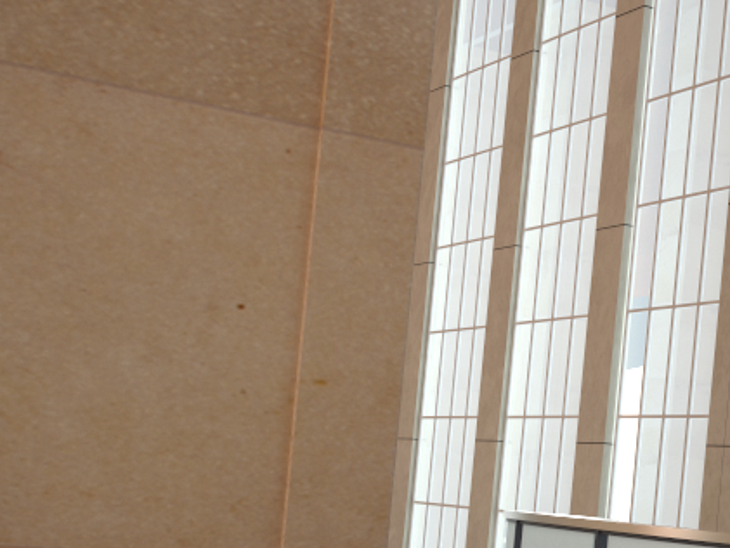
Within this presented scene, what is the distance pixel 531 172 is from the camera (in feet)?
91.3

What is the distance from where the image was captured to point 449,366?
29.5m

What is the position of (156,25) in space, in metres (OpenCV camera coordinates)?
(-0.93, -1.10, 7.11)

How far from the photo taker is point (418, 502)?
29714mm

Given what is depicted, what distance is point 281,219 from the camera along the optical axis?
23.9ft

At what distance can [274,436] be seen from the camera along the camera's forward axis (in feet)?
23.5

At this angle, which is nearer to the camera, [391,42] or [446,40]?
[391,42]

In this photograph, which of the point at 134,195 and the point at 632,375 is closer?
the point at 134,195

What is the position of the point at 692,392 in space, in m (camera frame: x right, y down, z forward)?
(4.85, 1.75, 22.59)

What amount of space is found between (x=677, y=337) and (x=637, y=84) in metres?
4.35

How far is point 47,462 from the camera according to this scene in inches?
264

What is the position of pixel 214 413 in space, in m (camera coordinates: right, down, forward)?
(-0.69, 0.64, 7.06)

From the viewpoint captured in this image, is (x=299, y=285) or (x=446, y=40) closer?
(x=299, y=285)

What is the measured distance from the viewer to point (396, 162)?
7.55 metres

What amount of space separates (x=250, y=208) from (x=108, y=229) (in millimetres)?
687

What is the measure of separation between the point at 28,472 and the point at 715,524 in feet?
53.4

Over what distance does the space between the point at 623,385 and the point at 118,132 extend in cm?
1815

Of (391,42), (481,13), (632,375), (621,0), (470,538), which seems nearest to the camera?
(391,42)

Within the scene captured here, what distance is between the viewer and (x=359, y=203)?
744 centimetres

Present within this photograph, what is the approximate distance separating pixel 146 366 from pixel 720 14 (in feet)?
59.9

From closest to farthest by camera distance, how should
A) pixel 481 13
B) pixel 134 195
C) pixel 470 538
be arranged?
pixel 134 195
pixel 470 538
pixel 481 13

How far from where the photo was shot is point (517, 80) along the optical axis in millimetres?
28485

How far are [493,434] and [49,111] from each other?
69.2 ft
